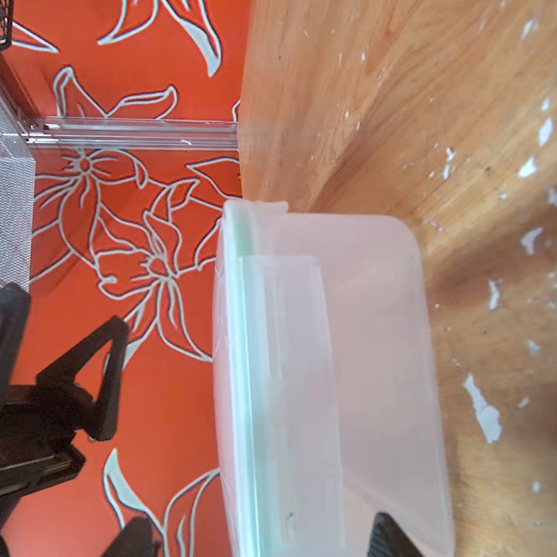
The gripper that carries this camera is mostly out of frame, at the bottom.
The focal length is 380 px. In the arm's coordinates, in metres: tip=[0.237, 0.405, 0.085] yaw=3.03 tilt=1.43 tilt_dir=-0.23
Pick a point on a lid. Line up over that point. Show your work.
Lid: at (274, 369)
Spot straight below the gripper: (518, 505)
Gap right in the image ≈ -0.030 m
Gap up in the image ≈ 0.028 m
Image right, in the arm's axes = (cos(yaw), sin(yaw)) = (cos(3.03), sin(3.03)) = (-0.994, 0.111)
Image up, in the arm's axes = (-sin(yaw), cos(yaw)) = (-0.111, -0.994)
Move = gap right × image right + gap up × image up = -0.030 × (-0.994, 0.111) + 0.028 × (-0.111, -0.994) = (0.027, -0.031) m
Goal = tip + move = (0.237, 0.405) + (0.027, -0.031) = (0.264, 0.374) m
Distance to move = √(0.027² + (-0.031)²) = 0.041 m
Lined up to begin with (within 0.02 m)? 0.041 ≥ 0.02, so no
